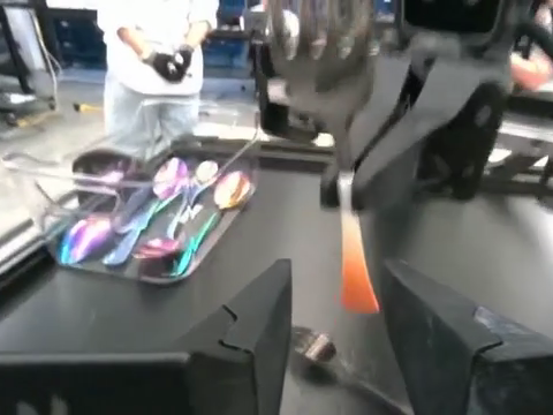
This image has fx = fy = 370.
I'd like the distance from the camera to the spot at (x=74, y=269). 36.6 cm, roughly.
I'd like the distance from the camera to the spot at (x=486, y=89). 13.9 cm, roughly.
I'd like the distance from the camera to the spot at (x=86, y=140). 305.3 cm, roughly.
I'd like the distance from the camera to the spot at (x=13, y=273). 34.8 cm, roughly.
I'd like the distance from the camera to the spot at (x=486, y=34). 16.1 cm, roughly.
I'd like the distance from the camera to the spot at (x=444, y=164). 15.6 cm, roughly.
